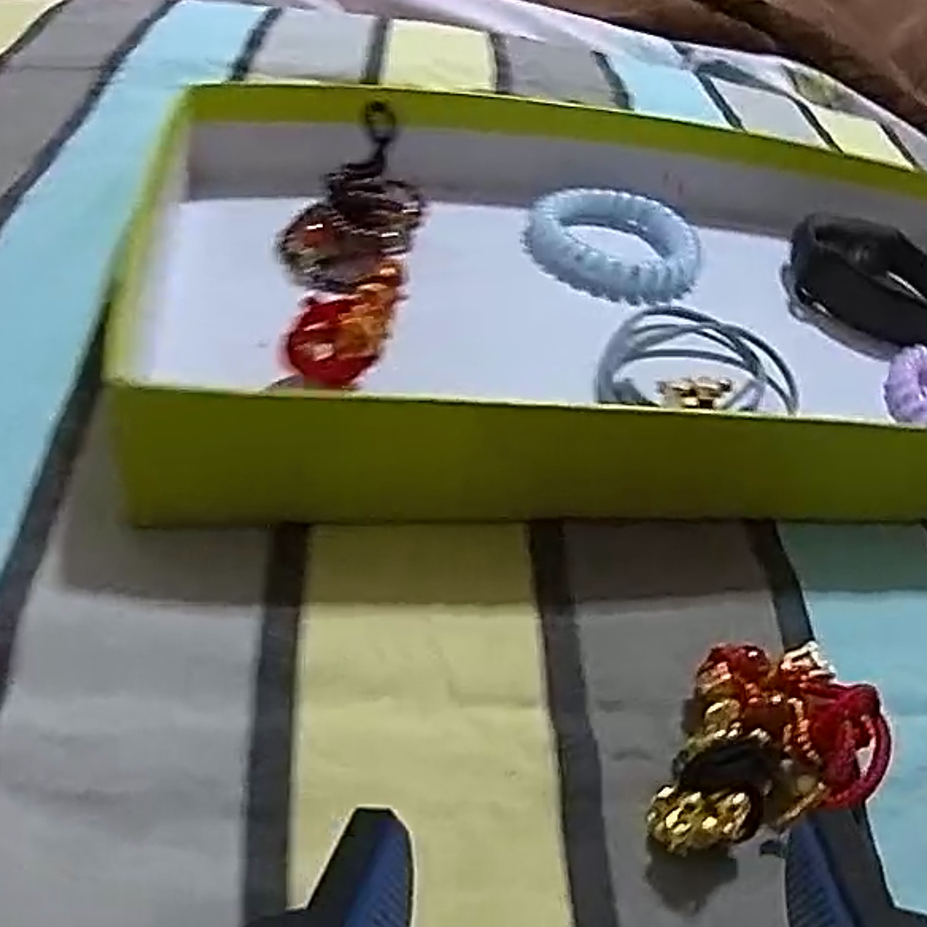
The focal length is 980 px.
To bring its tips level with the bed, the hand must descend 24 mm.
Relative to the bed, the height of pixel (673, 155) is 19 mm.
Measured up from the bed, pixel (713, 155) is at 21 mm.
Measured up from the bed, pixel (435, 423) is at 27 mm.
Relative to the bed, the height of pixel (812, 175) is 20 mm.
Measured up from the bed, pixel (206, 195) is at 0 mm.
